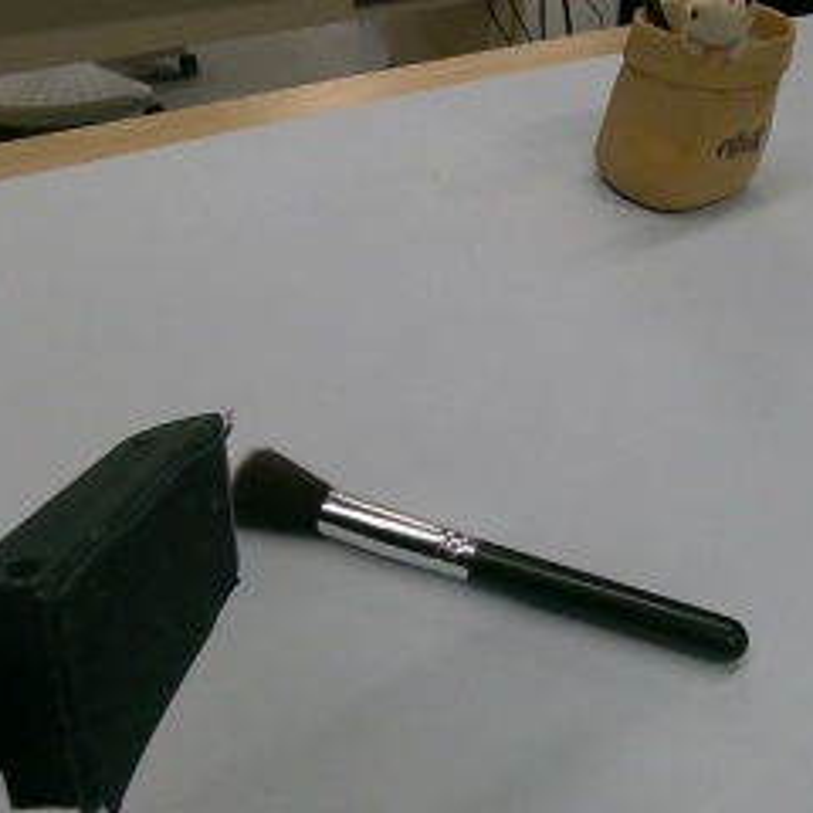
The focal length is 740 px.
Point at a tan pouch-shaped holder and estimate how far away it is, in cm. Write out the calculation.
Pixel: (692, 116)
Edge pixels: (616, 82), (770, 125)
Apparent size = sqrt((770 - 616)^2 + (125 - 82)^2) = 160 px
Actual size ≈ 7.4 cm
Distance = focal length * actual size / apparent size = 740 * 7.4 / 160 = 34.2 cm
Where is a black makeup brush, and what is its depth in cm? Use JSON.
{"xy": [479, 560], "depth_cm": 20.0}
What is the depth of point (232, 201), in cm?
35.2
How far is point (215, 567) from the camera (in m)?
0.09
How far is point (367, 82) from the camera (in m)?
0.51
